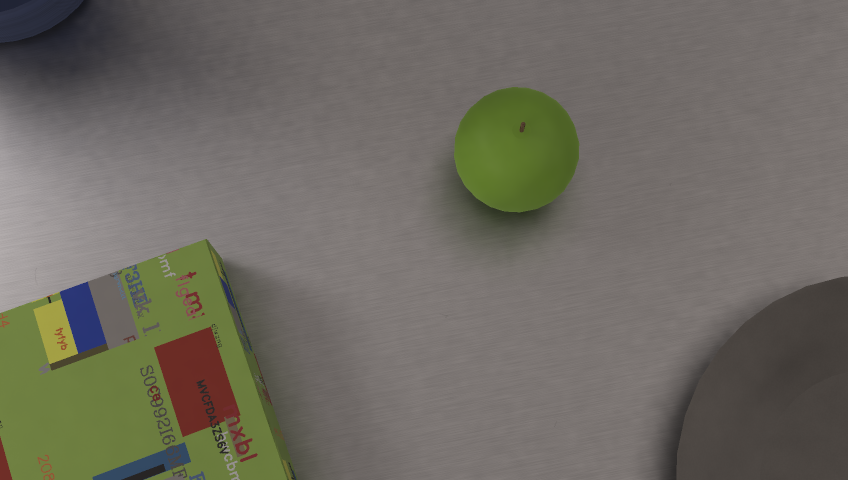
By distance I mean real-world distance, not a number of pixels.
the point at 659,299 / the point at 43,301 distance - 35.3 cm
the point at 142,371 z distance from camera - 58.3 cm
camera depth of the point at 430,223 - 65.6 cm
estimated depth of the point at 226,372 - 58.3 cm
the point at 257,387 / the point at 645,409 distance - 22.5 cm
